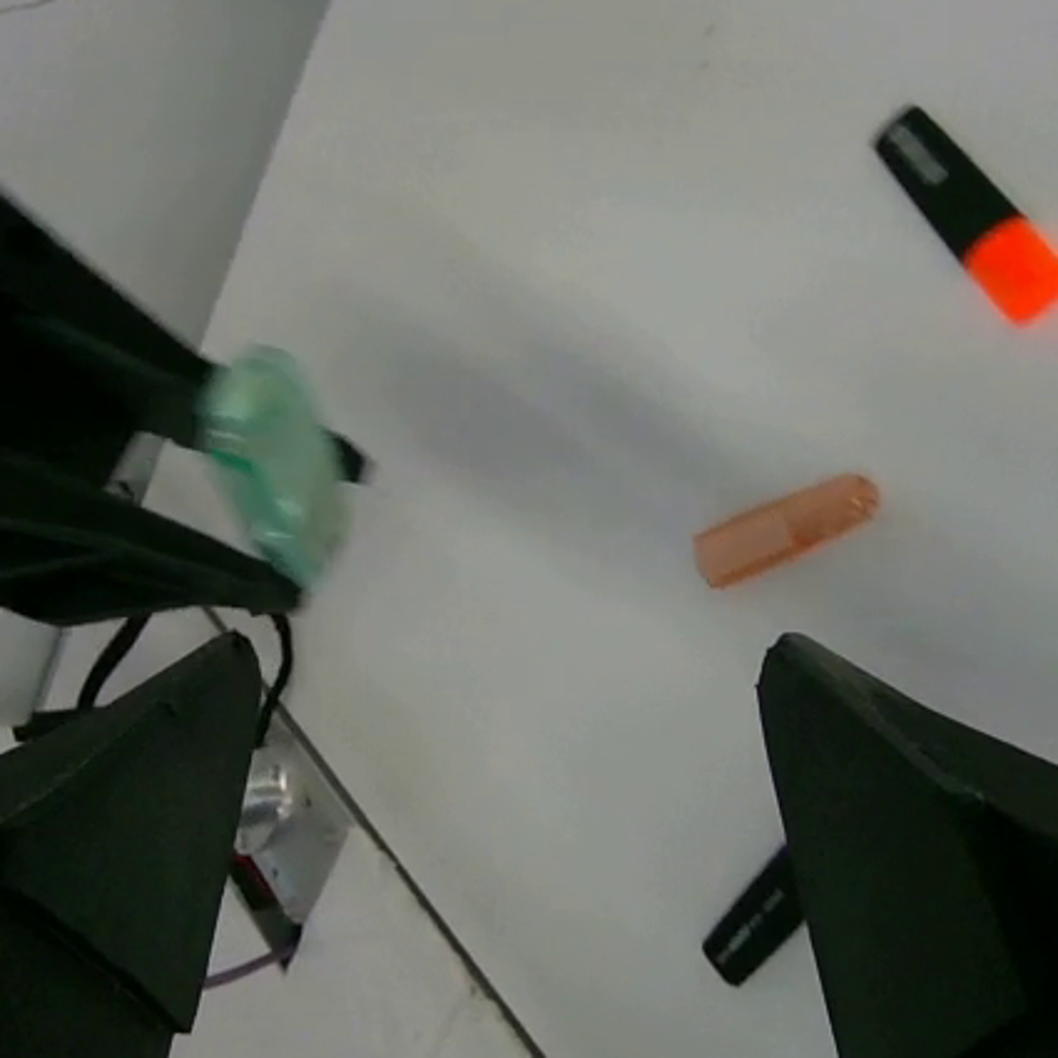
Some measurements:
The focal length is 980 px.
closer one? the purple-black highlighter at <748, 917> / the mint green highlighter at <275, 461>
A. the mint green highlighter B. the purple-black highlighter
Answer: A. the mint green highlighter
Teleop here, how wide is the orange highlighter at <785, 529> so I can set the jaws?
A. 4.5 cm B. 2.7 cm C. 0.9 cm D. 1.6 cm
Answer: B. 2.7 cm
Using depth, how far is the purple-black highlighter at <748, 917> from the orange highlighter at <785, 529>?
A. 40.0 cm B. 16.5 cm C. 62.1 cm D. 25.7 cm
Answer: B. 16.5 cm
Length of the orange highlighter at <785, 529> (longest side)?
A. 8.6 cm B. 4.4 cm C. 2.3 cm D. 16.9 cm
Answer: A. 8.6 cm
The orange-tipped black highlighter at <977, 212> is how far from the camera?
A. 65.5 cm B. 37.5 cm
Answer: B. 37.5 cm
Camera-to-orange highlighter at <785, 529> range?
A. 42.0 cm B. 22.1 cm
Answer: A. 42.0 cm
Length of the straight line joining the mint green highlighter at <275, 461> and the orange-tipped black highlighter at <977, 212>?
A. 14.1 cm B. 64.6 cm C. 30.2 cm
Answer: C. 30.2 cm
